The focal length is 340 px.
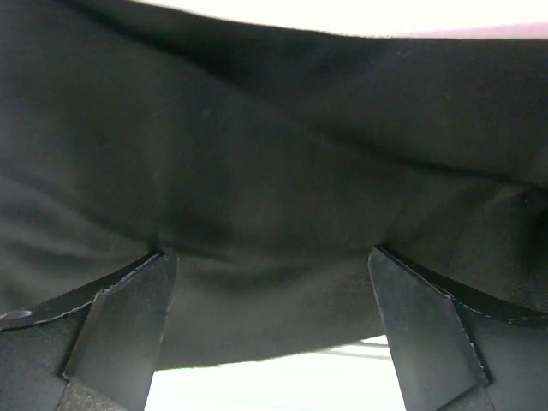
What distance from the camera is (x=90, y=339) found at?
81mm

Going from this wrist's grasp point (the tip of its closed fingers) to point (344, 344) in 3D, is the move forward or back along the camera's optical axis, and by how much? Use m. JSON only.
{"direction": "forward", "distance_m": 0.029}

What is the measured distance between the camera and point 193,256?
144mm

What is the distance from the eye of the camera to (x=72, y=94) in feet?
0.362

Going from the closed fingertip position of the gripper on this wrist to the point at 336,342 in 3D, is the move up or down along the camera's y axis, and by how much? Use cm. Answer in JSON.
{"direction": "down", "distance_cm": 5.1}

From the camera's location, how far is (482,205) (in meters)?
0.132

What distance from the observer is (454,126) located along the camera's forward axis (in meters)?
0.115

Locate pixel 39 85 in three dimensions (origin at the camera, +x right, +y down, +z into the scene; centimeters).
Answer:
(-7.9, -4.1, 10.9)

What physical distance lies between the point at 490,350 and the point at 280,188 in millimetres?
83

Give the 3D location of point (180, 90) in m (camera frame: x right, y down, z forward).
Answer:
(-0.032, -0.039, 0.110)

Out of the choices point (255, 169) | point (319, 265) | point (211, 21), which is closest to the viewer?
point (211, 21)

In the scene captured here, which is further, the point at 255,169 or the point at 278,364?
the point at 278,364

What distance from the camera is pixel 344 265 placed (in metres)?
0.148

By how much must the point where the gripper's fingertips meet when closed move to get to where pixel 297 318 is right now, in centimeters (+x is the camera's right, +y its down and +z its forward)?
(1.2, 3.5, 1.7)

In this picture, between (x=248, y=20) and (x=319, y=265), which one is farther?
(x=319, y=265)

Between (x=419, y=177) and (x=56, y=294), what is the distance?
172mm

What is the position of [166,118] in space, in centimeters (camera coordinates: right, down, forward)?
(-3.8, -3.1, 11.5)

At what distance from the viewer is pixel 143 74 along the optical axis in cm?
10.7

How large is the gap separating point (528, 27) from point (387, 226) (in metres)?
0.078

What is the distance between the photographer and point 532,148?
0.387 feet

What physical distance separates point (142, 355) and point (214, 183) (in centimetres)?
6.5

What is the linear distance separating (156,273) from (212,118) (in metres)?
0.060

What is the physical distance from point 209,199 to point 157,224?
2.5cm

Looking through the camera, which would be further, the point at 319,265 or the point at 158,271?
the point at 319,265

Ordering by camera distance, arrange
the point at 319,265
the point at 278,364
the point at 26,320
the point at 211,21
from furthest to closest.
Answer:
1. the point at 278,364
2. the point at 319,265
3. the point at 211,21
4. the point at 26,320

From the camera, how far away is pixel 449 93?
10.9 cm

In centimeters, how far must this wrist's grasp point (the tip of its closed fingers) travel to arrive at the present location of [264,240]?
1.3
